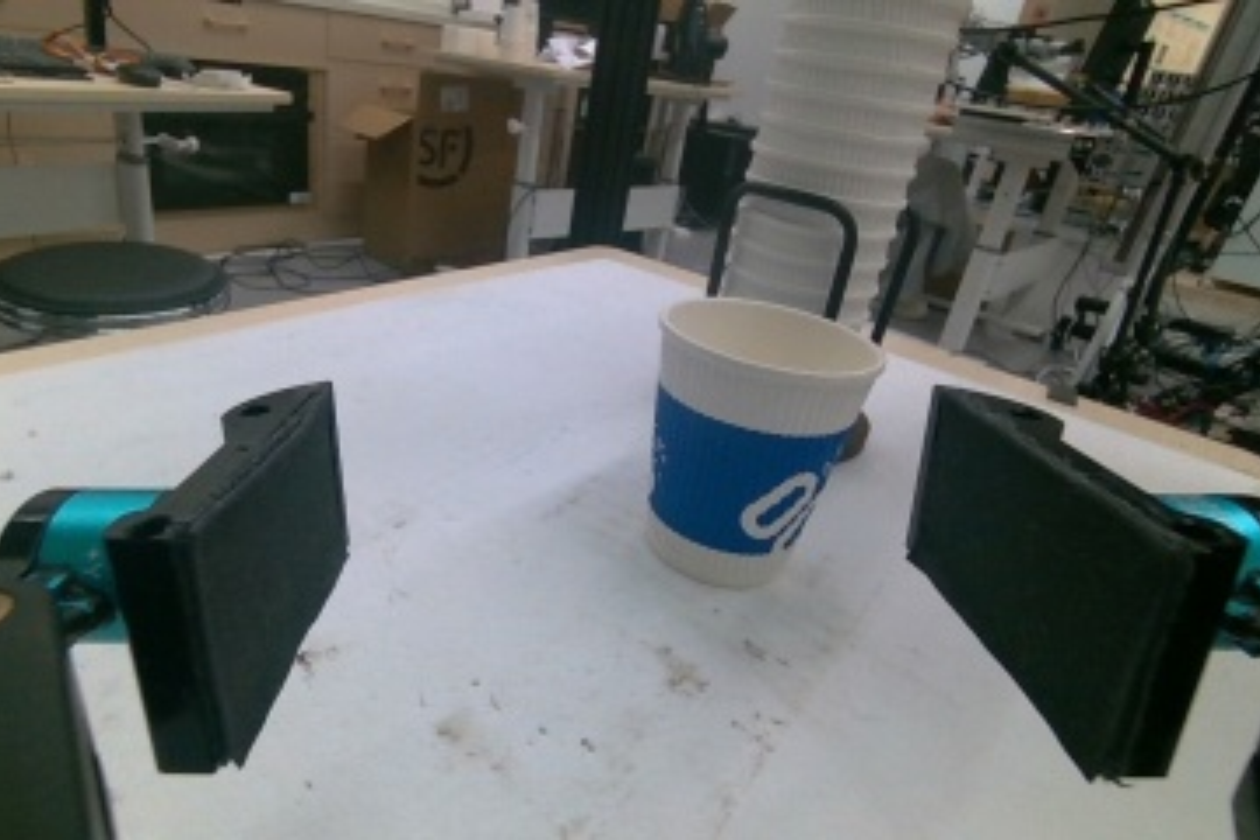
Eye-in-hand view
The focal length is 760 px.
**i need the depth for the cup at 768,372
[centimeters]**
23.7 cm

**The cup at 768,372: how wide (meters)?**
0.064 m

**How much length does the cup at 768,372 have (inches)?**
4.3 in

